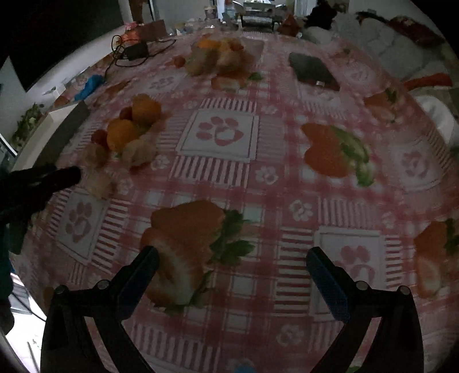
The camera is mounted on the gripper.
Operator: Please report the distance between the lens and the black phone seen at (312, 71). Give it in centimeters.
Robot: 22.9 cm
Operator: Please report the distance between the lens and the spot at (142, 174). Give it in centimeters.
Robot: 14.6 cm
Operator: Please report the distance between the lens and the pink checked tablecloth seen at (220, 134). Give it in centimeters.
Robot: 16.4 cm
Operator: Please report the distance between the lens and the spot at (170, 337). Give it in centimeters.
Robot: 8.6 cm
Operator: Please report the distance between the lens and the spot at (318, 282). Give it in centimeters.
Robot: 8.6 cm
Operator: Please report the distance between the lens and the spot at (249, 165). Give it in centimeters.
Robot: 14.7 cm
